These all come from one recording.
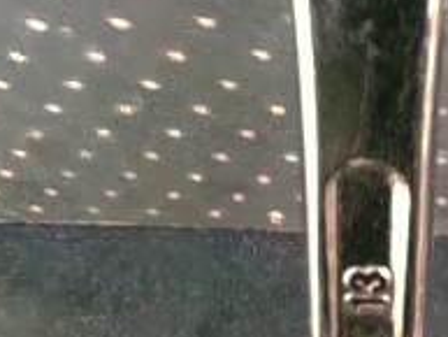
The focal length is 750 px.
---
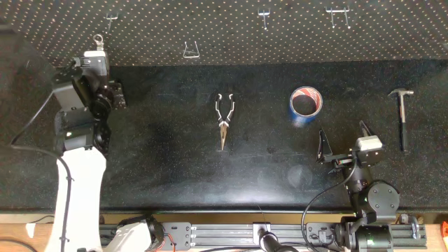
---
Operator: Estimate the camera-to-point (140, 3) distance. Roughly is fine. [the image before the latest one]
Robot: 0.22 metres.
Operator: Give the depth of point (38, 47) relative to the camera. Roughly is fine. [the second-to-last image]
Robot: 0.25 metres.
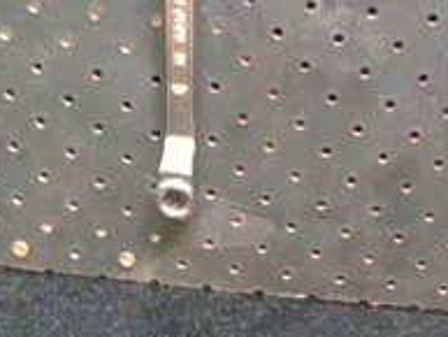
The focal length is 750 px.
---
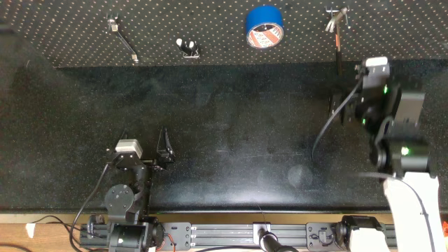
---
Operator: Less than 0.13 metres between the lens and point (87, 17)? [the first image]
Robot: No.
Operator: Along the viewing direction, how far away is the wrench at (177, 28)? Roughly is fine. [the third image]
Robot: 0.33 metres.
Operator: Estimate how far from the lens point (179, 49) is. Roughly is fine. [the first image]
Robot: 0.23 metres.
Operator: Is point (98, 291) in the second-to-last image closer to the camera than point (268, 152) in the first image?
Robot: No.
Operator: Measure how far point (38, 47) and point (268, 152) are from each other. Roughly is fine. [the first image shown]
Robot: 0.08 metres.
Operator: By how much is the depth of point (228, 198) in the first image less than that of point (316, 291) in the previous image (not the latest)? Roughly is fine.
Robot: 0.07 metres.
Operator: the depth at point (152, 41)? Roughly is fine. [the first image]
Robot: 0.23 metres.
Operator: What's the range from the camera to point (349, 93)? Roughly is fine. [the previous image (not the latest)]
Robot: 0.33 metres.
